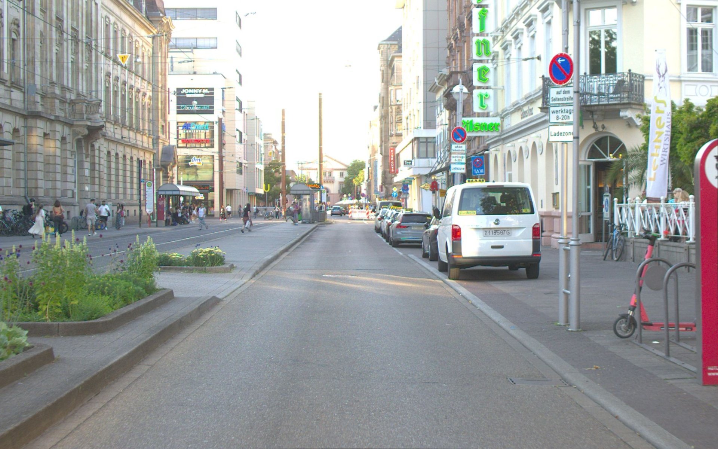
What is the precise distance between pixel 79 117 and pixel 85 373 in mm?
65645

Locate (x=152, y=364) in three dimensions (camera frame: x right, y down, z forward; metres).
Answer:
(-1.91, 1.34, 11.99)

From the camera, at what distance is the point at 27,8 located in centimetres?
6689

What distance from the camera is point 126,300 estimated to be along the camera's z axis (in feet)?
51.4

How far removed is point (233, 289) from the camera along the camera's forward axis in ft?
73.3

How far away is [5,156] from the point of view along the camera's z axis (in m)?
62.3

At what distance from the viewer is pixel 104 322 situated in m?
13.6

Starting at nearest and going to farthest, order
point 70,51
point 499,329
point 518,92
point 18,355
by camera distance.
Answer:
point 18,355 < point 499,329 < point 518,92 < point 70,51

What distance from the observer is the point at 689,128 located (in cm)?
3157

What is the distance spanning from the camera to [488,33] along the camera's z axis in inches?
2590

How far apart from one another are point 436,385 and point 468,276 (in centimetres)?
1529

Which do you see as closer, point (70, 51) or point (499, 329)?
point (499, 329)

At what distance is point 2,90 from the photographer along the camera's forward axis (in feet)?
203

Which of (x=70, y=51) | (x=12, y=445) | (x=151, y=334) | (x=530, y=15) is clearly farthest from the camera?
(x=70, y=51)

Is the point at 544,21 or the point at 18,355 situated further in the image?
the point at 544,21

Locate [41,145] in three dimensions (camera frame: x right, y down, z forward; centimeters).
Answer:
(-1695, -399, 6887)

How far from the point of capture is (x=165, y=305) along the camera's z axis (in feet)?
55.1

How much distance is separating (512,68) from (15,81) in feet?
82.4

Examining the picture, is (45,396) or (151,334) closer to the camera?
(45,396)

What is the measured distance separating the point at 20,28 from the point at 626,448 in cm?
6137

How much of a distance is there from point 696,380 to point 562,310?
7.24m

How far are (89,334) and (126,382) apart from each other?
268 centimetres

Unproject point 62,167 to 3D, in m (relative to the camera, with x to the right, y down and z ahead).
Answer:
(-16.55, -2.96, 72.09)
